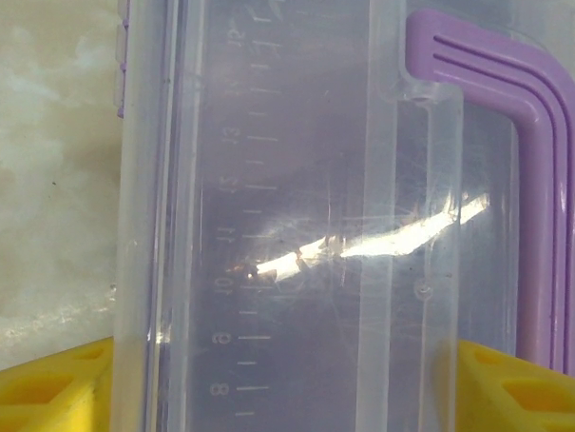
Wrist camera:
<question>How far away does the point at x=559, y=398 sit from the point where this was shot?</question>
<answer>6.9 cm.</answer>
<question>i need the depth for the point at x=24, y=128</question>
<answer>17.4 cm.</answer>
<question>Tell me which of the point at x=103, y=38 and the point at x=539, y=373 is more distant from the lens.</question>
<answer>The point at x=103, y=38.</answer>
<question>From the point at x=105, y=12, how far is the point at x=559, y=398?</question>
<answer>22.9 cm.</answer>
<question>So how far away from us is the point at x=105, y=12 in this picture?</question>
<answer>18.6 cm.</answer>
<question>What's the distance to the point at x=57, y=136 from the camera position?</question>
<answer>17.8 cm.</answer>
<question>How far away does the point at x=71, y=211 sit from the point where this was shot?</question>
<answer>17.8 cm.</answer>
